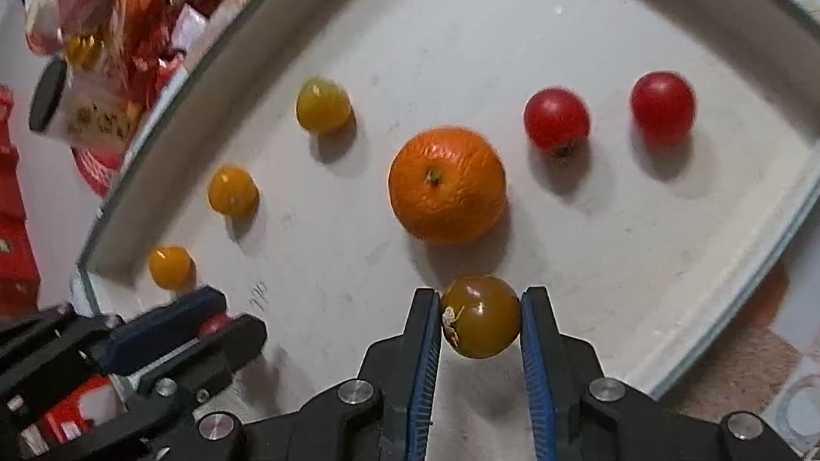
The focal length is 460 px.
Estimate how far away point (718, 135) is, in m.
0.144
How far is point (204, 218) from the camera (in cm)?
19.1
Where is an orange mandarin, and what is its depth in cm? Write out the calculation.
Position in the image: (448, 184)
Opposite edges: (387, 187), (506, 183)
Size in pixels = √((506 − 387)² + (187 − 183)²) = 119 px
Actual size ≈ 3.6 cm
Distance = focal length × actual size / size in pixels = 460 × 3.6 / 119 = 13.9 cm
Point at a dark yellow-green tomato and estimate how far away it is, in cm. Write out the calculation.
Position in the image: (482, 315)
Opposite edges: (480, 274), (480, 359)
Size in pixels = 359 − 274 = 85 px
Actual size ≈ 2.3 cm
Distance = focal length × actual size / size in pixels = 460 × 2.3 / 85 = 12.4 cm
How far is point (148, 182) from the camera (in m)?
0.186
